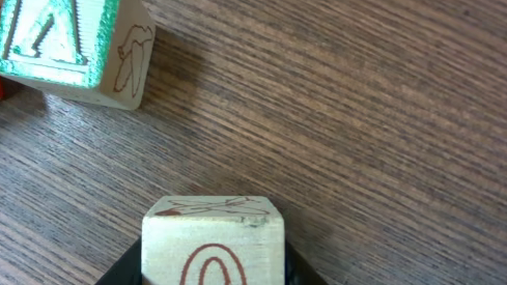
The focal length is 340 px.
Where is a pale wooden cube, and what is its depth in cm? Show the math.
Pixel: (213, 252)
Edge pixels: (142, 255), (284, 255)
Size in pixels = 284 − 142 = 142 px
Real size ≈ 3.1 cm
Depth = focal length × real size ÷ size in pixels = 340 × 3.1 ÷ 142 = 7.4 cm
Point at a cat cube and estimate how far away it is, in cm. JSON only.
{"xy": [75, 37], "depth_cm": 8.3}
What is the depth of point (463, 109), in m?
0.10
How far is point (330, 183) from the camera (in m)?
0.10
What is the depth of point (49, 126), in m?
0.11
